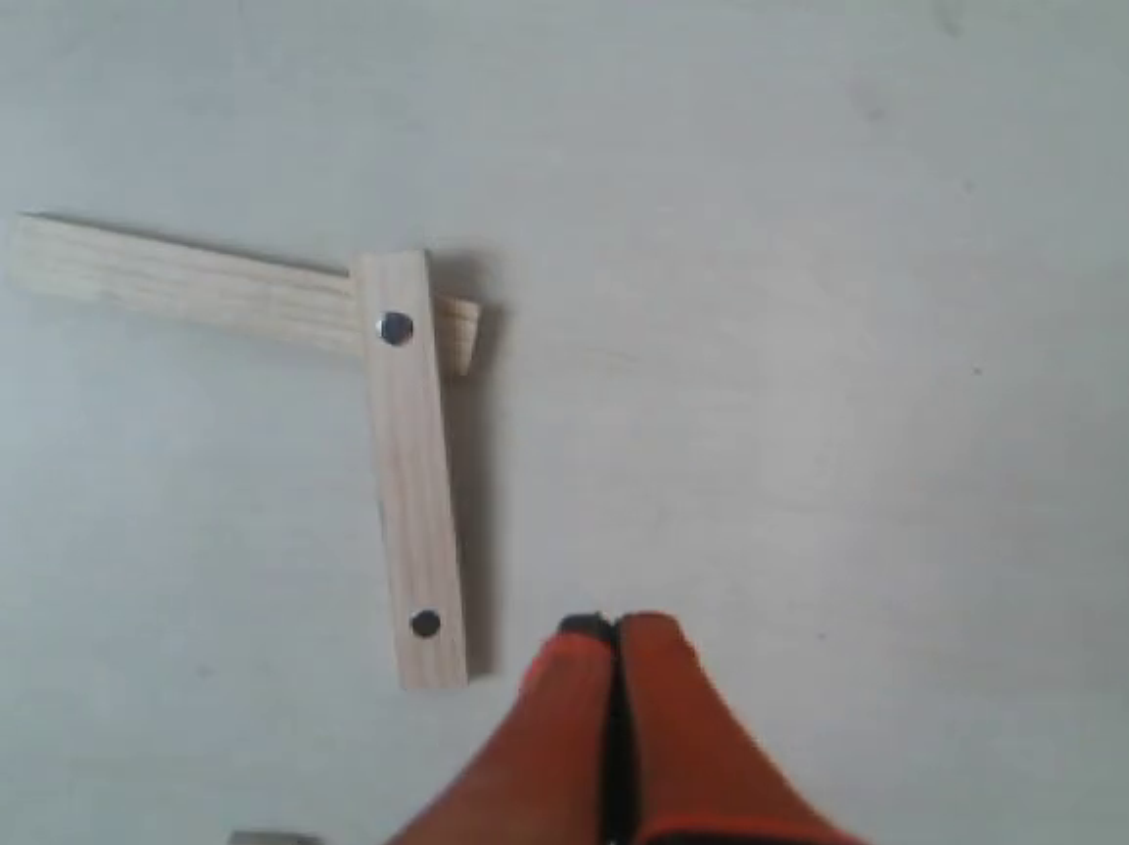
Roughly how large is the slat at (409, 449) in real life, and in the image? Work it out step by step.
Real span ≈ 10.7 cm
Opposite edges: (387, 254), (437, 685)
Span in the image = √((437 − 387)² + (685 − 254)²) = 434 px
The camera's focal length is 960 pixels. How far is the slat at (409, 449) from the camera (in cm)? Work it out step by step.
Depth = focal length × real span ÷ span in the image = 960 × 10.7 ÷ 434 = 23.7 cm
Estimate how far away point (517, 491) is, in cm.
24.3
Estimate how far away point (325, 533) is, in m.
0.243
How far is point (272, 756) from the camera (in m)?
0.251
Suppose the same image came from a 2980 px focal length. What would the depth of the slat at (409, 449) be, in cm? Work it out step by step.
Depth = focal length × real span ÷ span in the image = 2980 × 10.7 ÷ 434 = 73.5 cm
